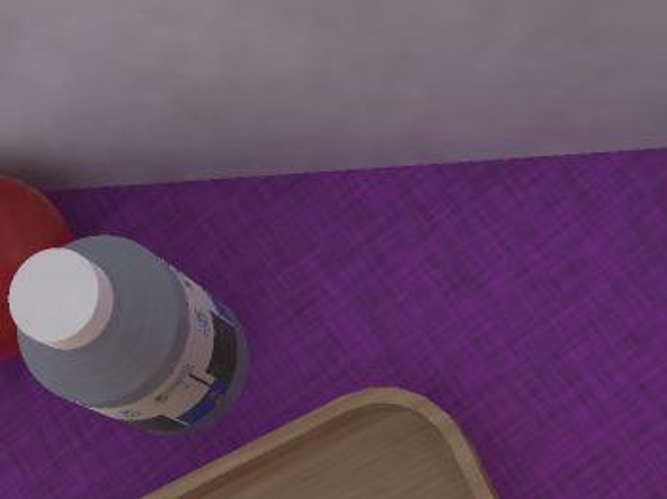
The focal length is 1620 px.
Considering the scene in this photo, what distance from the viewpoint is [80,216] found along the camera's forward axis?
645mm

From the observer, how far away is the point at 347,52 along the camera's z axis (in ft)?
1.654

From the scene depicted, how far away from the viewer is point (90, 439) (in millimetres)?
622

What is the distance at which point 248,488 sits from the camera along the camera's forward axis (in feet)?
1.969

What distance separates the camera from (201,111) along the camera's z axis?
1.830 ft
